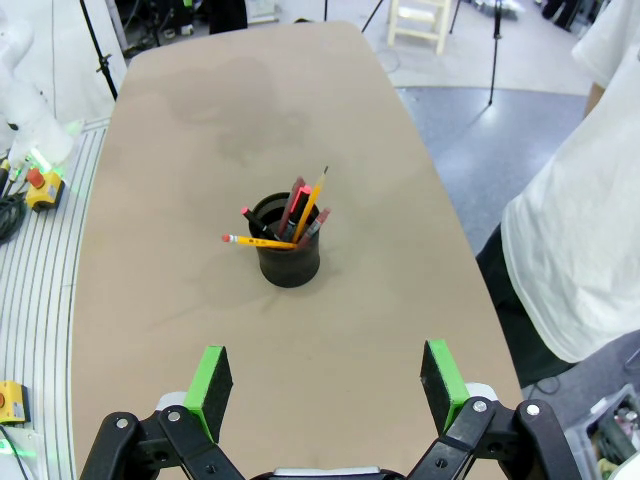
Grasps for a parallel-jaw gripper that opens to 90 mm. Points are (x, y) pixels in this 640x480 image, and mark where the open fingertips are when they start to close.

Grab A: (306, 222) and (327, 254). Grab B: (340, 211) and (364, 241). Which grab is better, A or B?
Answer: A

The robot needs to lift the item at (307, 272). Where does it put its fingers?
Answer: [[272, 236], [331, 257]]

